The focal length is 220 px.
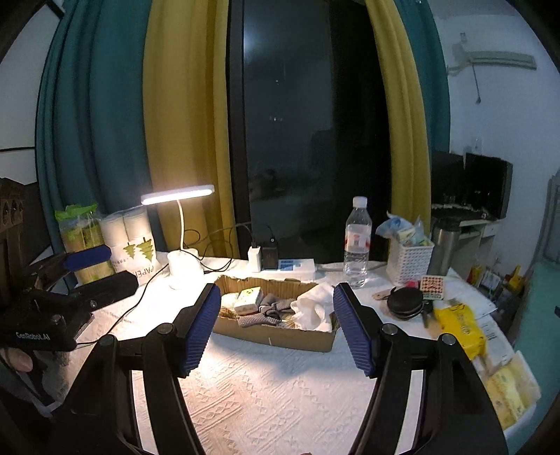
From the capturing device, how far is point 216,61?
1.690 feet

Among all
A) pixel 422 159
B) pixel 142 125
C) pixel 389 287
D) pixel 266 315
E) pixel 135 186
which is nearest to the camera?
pixel 266 315

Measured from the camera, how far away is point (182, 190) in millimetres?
391

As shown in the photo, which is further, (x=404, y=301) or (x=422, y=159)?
(x=422, y=159)

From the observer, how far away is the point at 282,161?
3.054ft

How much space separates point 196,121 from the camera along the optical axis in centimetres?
63.3

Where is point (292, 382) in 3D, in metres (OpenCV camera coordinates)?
(0.025, 0.247, 0.282)

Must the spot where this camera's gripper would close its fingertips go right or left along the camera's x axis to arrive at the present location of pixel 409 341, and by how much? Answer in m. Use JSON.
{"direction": "right", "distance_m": 0.054}

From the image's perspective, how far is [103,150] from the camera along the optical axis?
1.787ft

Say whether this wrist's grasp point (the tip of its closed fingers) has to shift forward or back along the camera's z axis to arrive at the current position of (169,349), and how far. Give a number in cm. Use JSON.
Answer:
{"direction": "back", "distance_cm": 5.8}

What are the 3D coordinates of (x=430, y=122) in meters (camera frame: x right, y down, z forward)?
(1.083, -0.748, 1.094)

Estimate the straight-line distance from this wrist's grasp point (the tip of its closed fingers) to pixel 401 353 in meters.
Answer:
0.082

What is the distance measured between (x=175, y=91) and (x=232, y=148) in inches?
14.42

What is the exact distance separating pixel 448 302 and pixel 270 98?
97.1 centimetres

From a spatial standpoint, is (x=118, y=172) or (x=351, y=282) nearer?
(x=351, y=282)

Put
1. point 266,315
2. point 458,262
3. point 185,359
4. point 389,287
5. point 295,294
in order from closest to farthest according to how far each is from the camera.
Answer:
point 185,359 → point 266,315 → point 295,294 → point 389,287 → point 458,262

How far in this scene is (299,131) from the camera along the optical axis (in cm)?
90.6

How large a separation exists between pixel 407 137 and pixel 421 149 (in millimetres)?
106

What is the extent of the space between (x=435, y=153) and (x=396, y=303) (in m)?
1.306

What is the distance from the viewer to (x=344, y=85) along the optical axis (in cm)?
87.9

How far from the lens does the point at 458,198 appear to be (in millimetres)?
1246

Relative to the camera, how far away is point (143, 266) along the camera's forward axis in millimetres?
509

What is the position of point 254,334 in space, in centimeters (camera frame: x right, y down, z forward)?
(-3.9, 18.6, 35.0)

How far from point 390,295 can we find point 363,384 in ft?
0.724

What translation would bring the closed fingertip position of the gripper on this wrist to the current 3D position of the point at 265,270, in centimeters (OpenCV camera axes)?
(-3.1, 7.4, 44.5)

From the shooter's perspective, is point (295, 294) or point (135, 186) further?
point (135, 186)

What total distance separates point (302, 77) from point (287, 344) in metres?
1.043
